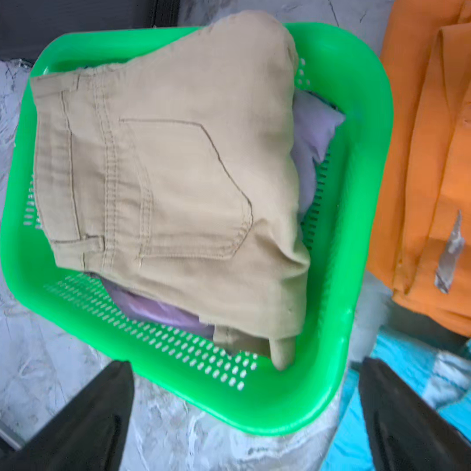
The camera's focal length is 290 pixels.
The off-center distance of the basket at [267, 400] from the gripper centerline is 1.2 centimetres right.
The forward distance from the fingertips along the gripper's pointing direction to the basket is 6.2 centimetres.
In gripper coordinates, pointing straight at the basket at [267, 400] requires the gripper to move down.
